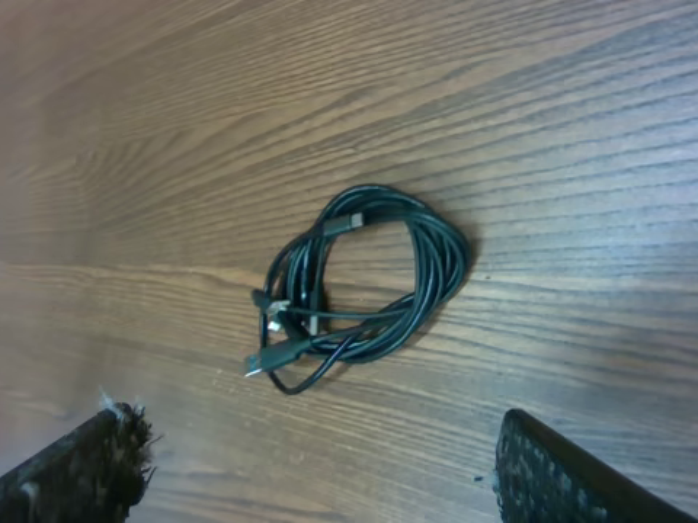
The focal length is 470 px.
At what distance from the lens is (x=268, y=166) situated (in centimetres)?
35.2

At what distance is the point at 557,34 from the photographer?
0.805ft

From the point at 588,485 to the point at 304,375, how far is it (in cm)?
27.7

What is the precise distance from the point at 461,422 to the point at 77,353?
1.406 feet

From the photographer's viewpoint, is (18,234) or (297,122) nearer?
(297,122)

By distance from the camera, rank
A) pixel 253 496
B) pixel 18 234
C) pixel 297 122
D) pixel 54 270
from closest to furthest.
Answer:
pixel 297 122, pixel 253 496, pixel 54 270, pixel 18 234

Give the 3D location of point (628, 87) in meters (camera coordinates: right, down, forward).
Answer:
(0.133, -0.083, 0.229)

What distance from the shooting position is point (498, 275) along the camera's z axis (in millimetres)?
261

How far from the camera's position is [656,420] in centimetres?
22.3

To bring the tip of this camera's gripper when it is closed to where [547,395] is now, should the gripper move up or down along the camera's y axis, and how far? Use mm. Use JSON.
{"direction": "down", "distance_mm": 35}

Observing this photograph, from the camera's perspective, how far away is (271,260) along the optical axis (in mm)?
350

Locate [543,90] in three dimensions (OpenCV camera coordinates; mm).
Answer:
(101, -89, 249)

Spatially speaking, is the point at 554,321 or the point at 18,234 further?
the point at 18,234

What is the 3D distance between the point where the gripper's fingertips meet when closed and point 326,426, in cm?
24.1

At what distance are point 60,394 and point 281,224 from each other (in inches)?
14.93

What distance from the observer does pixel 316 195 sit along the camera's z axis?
32.8 cm

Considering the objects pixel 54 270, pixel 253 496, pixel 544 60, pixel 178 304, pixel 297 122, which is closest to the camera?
pixel 544 60

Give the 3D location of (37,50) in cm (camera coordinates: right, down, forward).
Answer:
(-38.7, -26.3, 56.1)

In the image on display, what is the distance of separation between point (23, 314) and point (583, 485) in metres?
0.674

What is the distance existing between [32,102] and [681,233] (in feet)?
2.204

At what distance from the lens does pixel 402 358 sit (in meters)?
0.292

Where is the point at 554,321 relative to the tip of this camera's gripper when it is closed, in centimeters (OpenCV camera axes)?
(11.0, -0.3, 15.1)

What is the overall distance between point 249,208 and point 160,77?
0.568ft

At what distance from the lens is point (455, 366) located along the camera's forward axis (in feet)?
0.898

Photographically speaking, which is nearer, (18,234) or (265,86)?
(265,86)

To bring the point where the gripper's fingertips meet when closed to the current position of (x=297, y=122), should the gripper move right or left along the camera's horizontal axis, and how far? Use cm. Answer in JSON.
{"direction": "left", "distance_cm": 3.3}

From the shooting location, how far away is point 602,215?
9.22 inches
